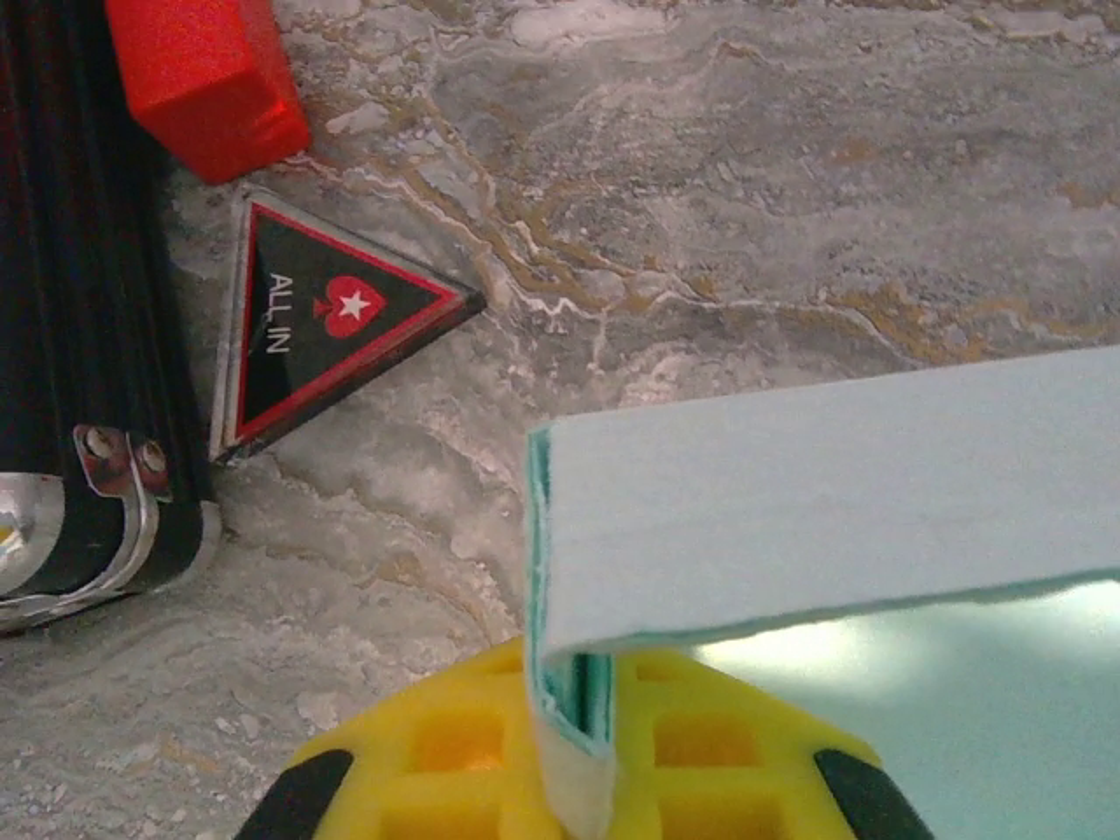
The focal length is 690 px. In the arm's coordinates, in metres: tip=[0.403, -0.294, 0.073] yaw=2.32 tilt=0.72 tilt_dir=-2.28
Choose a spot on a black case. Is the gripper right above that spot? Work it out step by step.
Black case: pixel (107, 494)
Spot straight below the gripper: (601, 656)
Offset right in the picture ~ -0.080 m
Offset up in the picture ~ 0.028 m
Picture right, in the arm's axes = (cos(yaw), sin(yaw)) = (cos(2.32), sin(2.32)) = (-0.681, 0.732)
Picture up, in the arm's axes = (-sin(yaw), cos(yaw)) = (-0.732, -0.681)
Move = offset right * picture right + offset up * picture up = -0.080 * (-0.681, 0.732) + 0.028 * (-0.732, -0.681) = (0.034, -0.078) m
New position = tip + move = (0.403, -0.294) + (0.034, -0.078) = (0.437, -0.372) m
Distance to move = sqrt(0.034**2 + (-0.078)**2) = 0.085 m
Lined up (within 0.02 m)? 0.085 >= 0.02, so no
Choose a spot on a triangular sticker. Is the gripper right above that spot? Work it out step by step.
Triangular sticker: pixel (328, 307)
Spot straight below the gripper: (601, 656)
Offset right in the picture ~ -0.061 m
Offset up in the picture ~ 0.076 m
Picture right, in the arm's axes = (cos(yaw), sin(yaw)) = (cos(2.32), sin(2.32)) = (-0.681, 0.732)
Picture up, in the arm's axes = (-sin(yaw), cos(yaw)) = (-0.732, -0.681)
Move = offset right * picture right + offset up * picture up = -0.061 * (-0.681, 0.732) + 0.076 * (-0.732, -0.681) = (-0.014, -0.096) m
New position = tip + move = (0.403, -0.294) + (-0.014, -0.096) = (0.389, -0.390) m
Distance to move = sqrt((-0.014)**2 + (-0.096)**2) = 0.097 m
Lined up (within 0.02 m)? 0.097 >= 0.02, so no
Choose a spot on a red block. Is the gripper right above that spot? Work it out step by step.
Red block: pixel (203, 62)
Spot straight below the gripper: (601, 656)
Offset right in the picture ~ -0.084 m
Offset up in the picture ~ 0.125 m
Picture right, in the arm's axes = (cos(yaw), sin(yaw)) = (cos(2.32), sin(2.32)) = (-0.681, 0.732)
Picture up, in the arm's axes = (-sin(yaw), cos(yaw)) = (-0.732, -0.681)
Move = offset right * picture right + offset up * picture up = -0.084 * (-0.681, 0.732) + 0.125 * (-0.732, -0.681) = (-0.034, -0.147) m
New position = tip + move = (0.403, -0.294) + (-0.034, -0.147) = (0.369, -0.441) m
Distance to move = sqrt((-0.034)**2 + (-0.147)**2) = 0.151 m
Lined up (within 0.02 m)? 0.151 >= 0.02, so no
